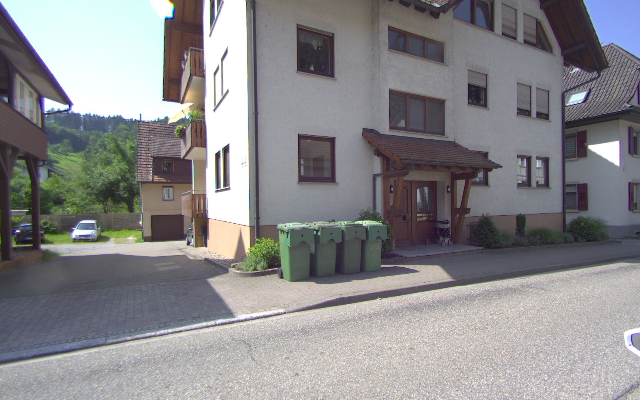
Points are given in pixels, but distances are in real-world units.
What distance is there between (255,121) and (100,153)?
40.4 meters

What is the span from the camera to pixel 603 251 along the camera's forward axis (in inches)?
413

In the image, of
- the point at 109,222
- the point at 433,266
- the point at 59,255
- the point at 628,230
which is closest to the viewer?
the point at 433,266

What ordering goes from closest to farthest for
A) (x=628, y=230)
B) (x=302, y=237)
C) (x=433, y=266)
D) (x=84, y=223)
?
(x=302, y=237) → (x=433, y=266) → (x=628, y=230) → (x=84, y=223)

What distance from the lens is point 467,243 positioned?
401 inches

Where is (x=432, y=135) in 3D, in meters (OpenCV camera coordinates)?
(3.59, -2.10, 10.66)

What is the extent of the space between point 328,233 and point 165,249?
1120 centimetres

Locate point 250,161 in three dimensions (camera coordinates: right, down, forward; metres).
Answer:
(-1.78, -0.98, 8.08)

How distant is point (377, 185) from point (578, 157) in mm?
16646

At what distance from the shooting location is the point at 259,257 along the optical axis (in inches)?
284

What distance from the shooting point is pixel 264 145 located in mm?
8251

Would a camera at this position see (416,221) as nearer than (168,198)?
Yes

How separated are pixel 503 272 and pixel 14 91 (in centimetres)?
1522

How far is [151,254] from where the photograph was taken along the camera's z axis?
41.7ft

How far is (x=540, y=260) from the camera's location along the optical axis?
8.66m

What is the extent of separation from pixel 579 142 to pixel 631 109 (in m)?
2.72

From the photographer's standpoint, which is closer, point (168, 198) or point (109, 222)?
point (168, 198)

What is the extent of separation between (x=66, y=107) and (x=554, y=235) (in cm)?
1998

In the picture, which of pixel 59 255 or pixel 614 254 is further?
pixel 59 255

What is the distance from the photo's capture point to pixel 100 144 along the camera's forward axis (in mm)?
39980

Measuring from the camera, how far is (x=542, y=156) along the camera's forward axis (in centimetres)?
1438

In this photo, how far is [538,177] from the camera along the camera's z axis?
1488 cm

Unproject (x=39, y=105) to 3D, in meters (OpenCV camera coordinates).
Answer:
(-11.02, -3.62, 12.78)
